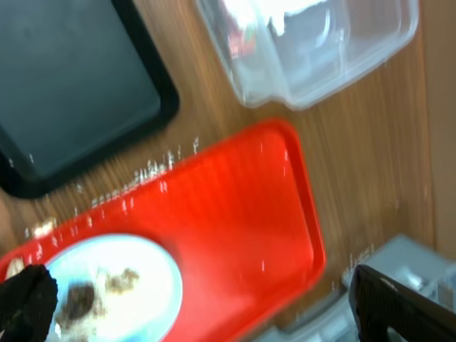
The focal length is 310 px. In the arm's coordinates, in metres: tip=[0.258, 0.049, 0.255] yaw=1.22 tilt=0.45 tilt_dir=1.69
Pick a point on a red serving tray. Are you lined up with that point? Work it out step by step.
Red serving tray: pixel (224, 210)
Going straight down, the gripper lands at: (103, 144)
Gap right in the image ≈ 0.149 m
Gap up in the image ≈ -0.100 m
Image right, in the arm's axes = (cos(yaw), sin(yaw)) = (cos(1.22), sin(1.22)) = (0.344, 0.939)
Image up, in the arm's axes = (-sin(yaw), cos(yaw)) = (-0.939, 0.344)
Move = gap right × image right + gap up × image up = 0.149 × (0.344, 0.939) + (-0.100) × (-0.939, 0.344) = (0.145, 0.106) m
Goal = tip + move = (0.258, 0.049) + (0.145, 0.106) = (0.403, 0.155) m
Length of the move = √(0.145² + 0.106²) = 0.180 m
Lined up (within 0.02 m)? 0.180 ≥ 0.02, so no
